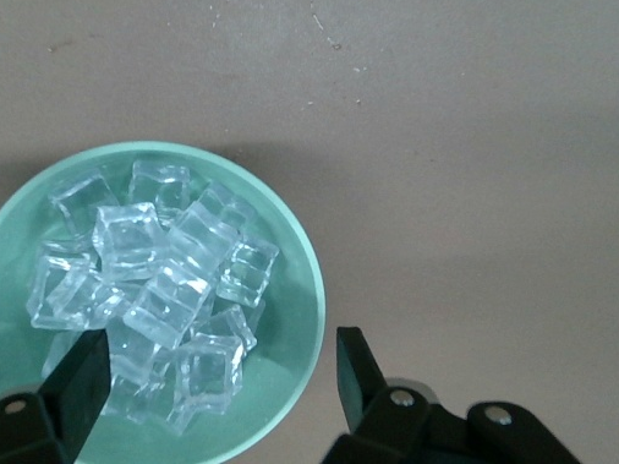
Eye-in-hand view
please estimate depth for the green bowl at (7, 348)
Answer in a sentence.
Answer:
The z-distance from the camera to the green bowl at (7, 348) is 18.3 cm.
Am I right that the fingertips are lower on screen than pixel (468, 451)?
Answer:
No.
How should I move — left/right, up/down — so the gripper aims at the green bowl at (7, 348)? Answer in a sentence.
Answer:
To line the gripper up with the green bowl at (7, 348), it should move 8.5 cm to the left and 1.1 cm down.
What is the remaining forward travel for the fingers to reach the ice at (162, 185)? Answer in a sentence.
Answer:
The approach depth from the fingertips to the ice at (162, 185) is about 3.0 cm.
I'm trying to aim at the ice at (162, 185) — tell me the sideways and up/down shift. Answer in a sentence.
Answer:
The alignment correction needed for the ice at (162, 185) in the gripper frame is 2.5 cm to the left and 5.1 cm up.
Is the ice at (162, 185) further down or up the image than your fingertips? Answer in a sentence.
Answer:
In the image, the ice at (162, 185) appears further up.
